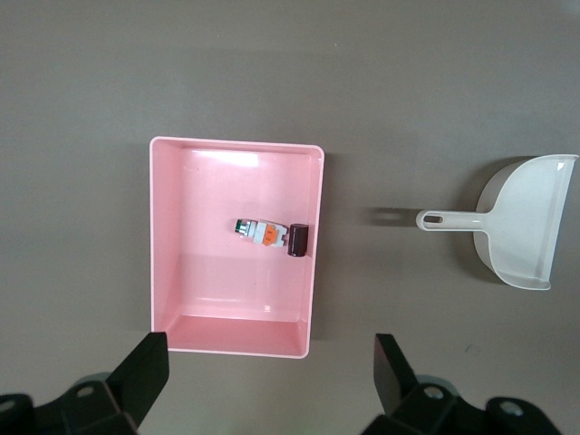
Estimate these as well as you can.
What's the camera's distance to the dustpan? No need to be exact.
60 cm.

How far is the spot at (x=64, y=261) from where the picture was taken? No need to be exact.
61 cm.

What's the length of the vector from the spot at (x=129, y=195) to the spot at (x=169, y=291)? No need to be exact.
18 cm.

